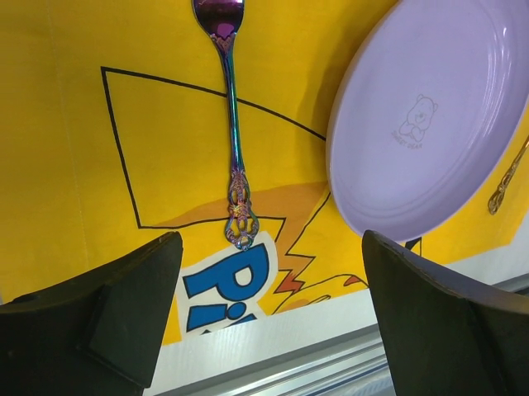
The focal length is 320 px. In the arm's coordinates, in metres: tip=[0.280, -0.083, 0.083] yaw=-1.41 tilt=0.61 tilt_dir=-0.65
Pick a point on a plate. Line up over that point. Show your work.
Plate: at (428, 109)
Going straight down, the gripper lands at: (222, 186)
Error right in the image: about 0.169 m
Error up in the image: about 0.032 m
Image right, in the arm's axes = (cos(yaw), sin(yaw)) = (cos(-1.41), sin(-1.41)) = (0.160, -0.987)
Image up, in the arm's axes = (-sin(yaw), cos(yaw)) = (0.987, 0.160)
Move = error right * image right + error up * image up = 0.169 * (0.160, -0.987) + 0.032 * (0.987, 0.160) = (0.059, -0.162) m
Goal = tip + move = (0.280, -0.083) + (0.059, -0.162) = (0.339, -0.245) m
Length of the move = sqrt(0.059^2 + (-0.162)^2) = 0.172 m
Lined up already (within 0.02 m)? 0.172 >= 0.02, so no
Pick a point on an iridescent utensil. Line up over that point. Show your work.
Iridescent utensil: at (219, 16)
Going straight down, the gripper lands at: (222, 186)
Error right in the image: about 0.003 m
Error up in the image: about 0.094 m
Image right, in the arm's axes = (cos(yaw), sin(yaw)) = (cos(-1.41), sin(-1.41)) = (0.160, -0.987)
Image up, in the arm's axes = (-sin(yaw), cos(yaw)) = (0.987, 0.160)
Move = error right * image right + error up * image up = 0.003 * (0.160, -0.987) + 0.094 * (0.987, 0.160) = (0.093, 0.012) m
Goal = tip + move = (0.280, -0.083) + (0.093, 0.012) = (0.373, -0.071) m
Length of the move = sqrt(0.093^2 + 0.012^2) = 0.094 m
Lined up already (within 0.02 m)? 0.094 >= 0.02, so no
